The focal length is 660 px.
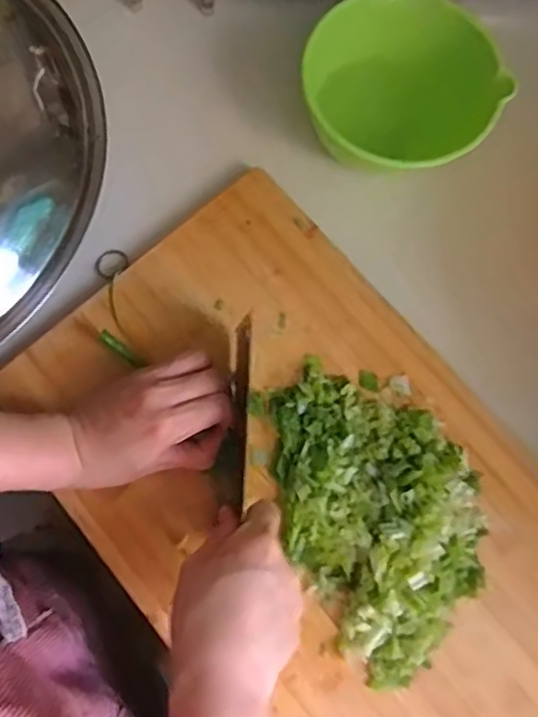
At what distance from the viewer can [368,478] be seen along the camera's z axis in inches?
20.58

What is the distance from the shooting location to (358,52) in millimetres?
545

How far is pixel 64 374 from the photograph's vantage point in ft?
1.74

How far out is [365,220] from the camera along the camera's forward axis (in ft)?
2.08

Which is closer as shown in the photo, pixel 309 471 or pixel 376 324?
pixel 309 471

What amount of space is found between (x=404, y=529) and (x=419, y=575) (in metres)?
0.03

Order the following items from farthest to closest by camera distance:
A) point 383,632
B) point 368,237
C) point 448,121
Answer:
point 368,237
point 448,121
point 383,632

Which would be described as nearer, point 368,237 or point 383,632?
point 383,632

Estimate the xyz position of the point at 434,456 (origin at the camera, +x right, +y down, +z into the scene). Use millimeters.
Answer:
(119, 71, 525)

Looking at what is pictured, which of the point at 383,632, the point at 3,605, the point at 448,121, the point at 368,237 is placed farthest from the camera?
the point at 368,237

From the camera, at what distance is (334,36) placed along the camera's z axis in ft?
1.75

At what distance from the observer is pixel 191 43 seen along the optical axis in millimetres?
637

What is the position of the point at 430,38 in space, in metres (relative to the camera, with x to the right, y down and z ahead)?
(0.128, -0.262, 0.541)

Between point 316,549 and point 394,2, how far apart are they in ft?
1.43

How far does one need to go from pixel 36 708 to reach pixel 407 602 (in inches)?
10.33

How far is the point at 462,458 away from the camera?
53.2 centimetres

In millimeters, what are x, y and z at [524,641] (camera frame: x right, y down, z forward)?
(182, 205, 536)

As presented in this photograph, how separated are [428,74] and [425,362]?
0.23 meters

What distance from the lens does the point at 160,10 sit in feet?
1.98

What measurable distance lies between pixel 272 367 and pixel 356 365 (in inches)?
2.70

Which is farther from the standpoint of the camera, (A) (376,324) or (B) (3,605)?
(A) (376,324)

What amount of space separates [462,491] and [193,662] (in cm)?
25.0

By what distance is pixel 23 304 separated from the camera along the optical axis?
453mm
